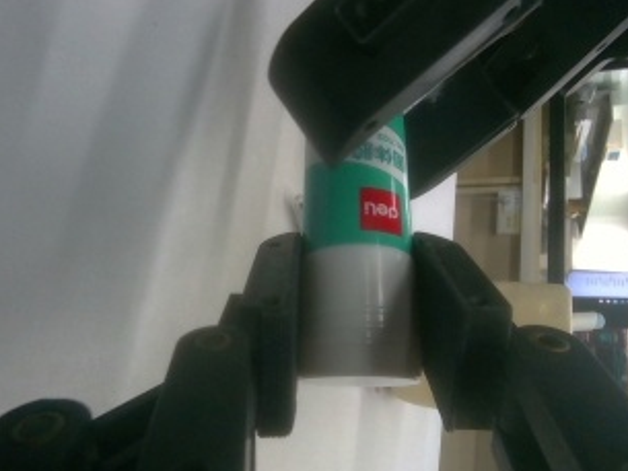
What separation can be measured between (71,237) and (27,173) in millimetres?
16

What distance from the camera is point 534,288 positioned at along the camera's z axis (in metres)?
0.266

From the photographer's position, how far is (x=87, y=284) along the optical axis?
0.105 metres

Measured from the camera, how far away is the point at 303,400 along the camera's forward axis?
0.200 metres

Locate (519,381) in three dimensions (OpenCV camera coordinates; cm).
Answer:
(2.9, 2.0, 6.2)

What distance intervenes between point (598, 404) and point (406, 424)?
330mm

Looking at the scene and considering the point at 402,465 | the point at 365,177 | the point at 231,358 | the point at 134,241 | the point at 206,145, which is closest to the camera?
the point at 231,358

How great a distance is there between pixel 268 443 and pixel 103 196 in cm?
11.7

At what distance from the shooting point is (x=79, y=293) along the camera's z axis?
0.339 feet

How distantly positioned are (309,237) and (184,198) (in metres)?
0.061

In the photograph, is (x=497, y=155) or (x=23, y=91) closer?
(x=23, y=91)

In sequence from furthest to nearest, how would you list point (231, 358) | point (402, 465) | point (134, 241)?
point (402, 465)
point (134, 241)
point (231, 358)

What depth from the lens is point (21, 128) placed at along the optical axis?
92 millimetres

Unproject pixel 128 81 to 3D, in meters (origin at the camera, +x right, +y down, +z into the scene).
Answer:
(-0.048, -0.040, 0.115)

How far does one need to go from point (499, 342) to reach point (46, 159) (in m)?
0.097

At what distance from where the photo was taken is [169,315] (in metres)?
0.128

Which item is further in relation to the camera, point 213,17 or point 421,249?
point 213,17

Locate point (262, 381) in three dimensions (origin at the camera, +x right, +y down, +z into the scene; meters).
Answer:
(-0.008, 0.022, 0.068)

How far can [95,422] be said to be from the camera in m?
0.061

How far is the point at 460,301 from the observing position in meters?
0.071

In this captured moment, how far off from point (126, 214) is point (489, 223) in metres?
1.572

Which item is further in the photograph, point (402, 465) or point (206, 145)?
point (402, 465)

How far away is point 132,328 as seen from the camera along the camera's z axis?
0.382ft
